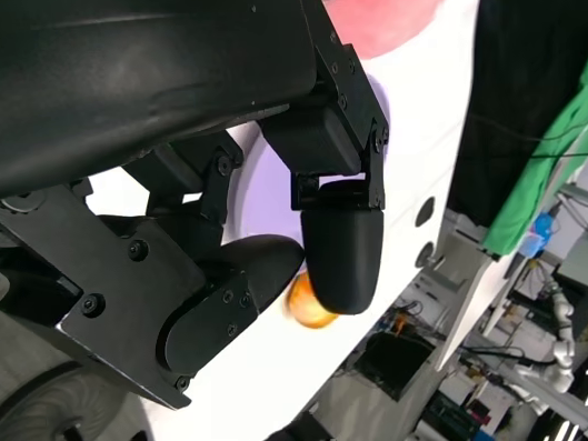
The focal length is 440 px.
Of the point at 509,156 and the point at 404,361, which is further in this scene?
the point at 404,361

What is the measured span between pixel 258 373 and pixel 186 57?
532mm

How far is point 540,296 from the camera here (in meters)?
2.561

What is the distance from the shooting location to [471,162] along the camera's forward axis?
979 mm

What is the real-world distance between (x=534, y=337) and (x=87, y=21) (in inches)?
205.23

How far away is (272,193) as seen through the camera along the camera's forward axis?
0.373m

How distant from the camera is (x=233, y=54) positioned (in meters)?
0.073

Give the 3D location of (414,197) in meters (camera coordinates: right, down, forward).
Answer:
(0.181, -0.035, 0.653)

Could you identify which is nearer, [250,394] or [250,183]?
[250,183]

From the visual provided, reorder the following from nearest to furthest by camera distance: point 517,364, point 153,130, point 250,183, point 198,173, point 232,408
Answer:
point 153,130, point 198,173, point 250,183, point 232,408, point 517,364

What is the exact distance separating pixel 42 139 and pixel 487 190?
3.467 feet

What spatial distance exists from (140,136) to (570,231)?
7.834 ft

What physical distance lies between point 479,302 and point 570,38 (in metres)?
0.916

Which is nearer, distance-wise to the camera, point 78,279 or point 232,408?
point 78,279

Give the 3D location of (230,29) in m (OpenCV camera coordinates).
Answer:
(-0.010, -0.031, 0.072)

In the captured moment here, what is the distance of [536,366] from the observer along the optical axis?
224.5 cm

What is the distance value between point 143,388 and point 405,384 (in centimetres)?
291.1

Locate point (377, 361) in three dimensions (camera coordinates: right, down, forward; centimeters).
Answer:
(53.8, 90.8, 282.6)

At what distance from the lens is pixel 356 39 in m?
0.255

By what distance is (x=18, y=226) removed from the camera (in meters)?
0.068

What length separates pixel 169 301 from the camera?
9.3cm

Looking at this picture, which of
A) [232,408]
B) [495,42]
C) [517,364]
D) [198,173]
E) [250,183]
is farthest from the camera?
[517,364]

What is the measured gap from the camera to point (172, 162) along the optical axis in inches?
4.57
